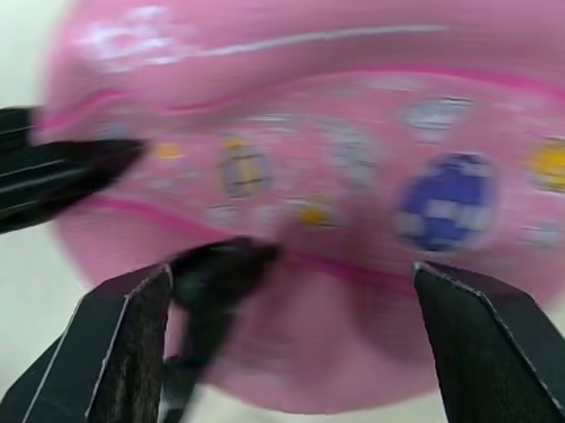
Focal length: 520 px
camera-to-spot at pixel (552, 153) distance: 11.9 centimetres.
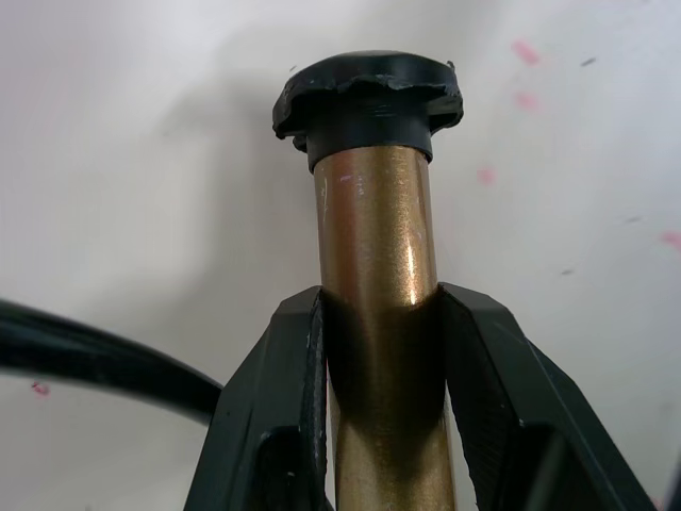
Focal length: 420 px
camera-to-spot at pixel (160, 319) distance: 12.1 centimetres.
